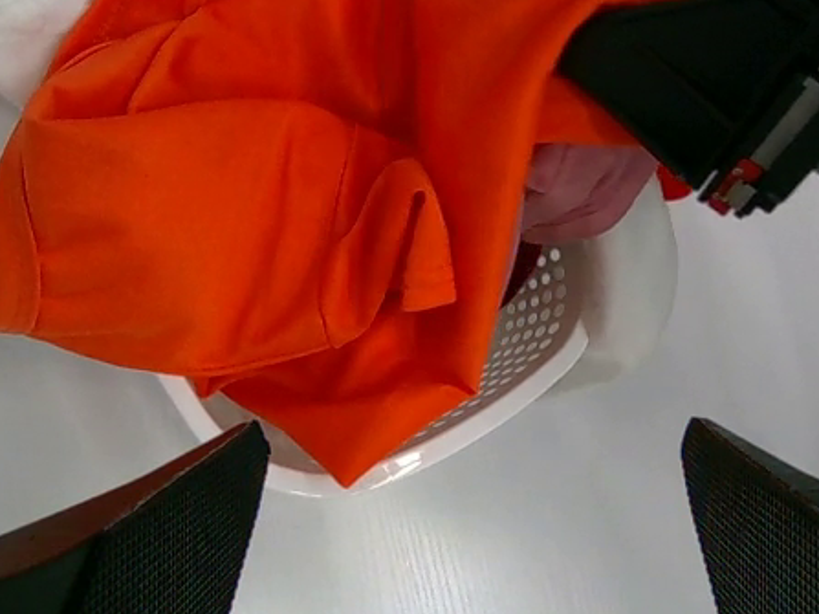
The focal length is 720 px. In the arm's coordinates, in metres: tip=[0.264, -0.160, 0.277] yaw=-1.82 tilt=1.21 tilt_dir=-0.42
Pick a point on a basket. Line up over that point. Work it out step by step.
Basket: at (550, 328)
Spot straight below the gripper: (270, 514)
Offset right in the picture ≈ 0.128 m
Offset up in the picture ≈ 0.094 m
Picture right, in the arm's axes = (cos(yaw), sin(yaw)) = (cos(-1.82), sin(-1.82)) = (-0.247, -0.969)
Picture up, in the arm's axes = (-sin(yaw), cos(yaw)) = (0.969, -0.247)
Move = offset right * picture right + offset up * picture up = 0.128 * (-0.247, -0.969) + 0.094 * (0.969, -0.247) = (0.059, -0.147) m
Goal = tip + move = (0.264, -0.160) + (0.059, -0.147) = (0.323, -0.307) m
Length of the move = sqrt(0.059^2 + (-0.147)^2) = 0.158 m
Already lined up (within 0.02 m)? 0.158 >= 0.02, so no
